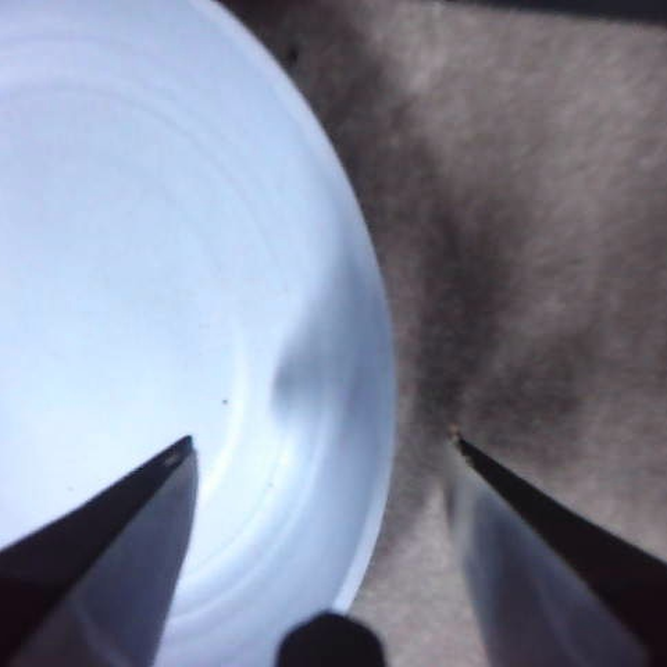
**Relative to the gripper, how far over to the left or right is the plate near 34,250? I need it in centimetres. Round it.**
Measured left/right from the fingertips, the plate near 34,250 sits 8 centimetres to the left.

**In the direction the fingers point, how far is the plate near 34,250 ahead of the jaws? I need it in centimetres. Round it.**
The gripper's remaining advance to be level with the plate near 34,250 is 7 centimetres.

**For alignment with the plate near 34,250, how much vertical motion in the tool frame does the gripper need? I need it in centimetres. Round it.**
The vertical component of the plate near 34,250's offset from the gripper axis, in the wrist image, is 3 centimetres up.

